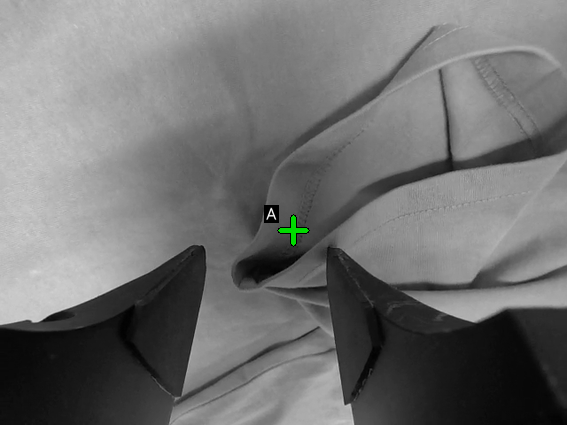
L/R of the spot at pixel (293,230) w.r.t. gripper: right
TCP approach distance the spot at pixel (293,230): 9 millimetres
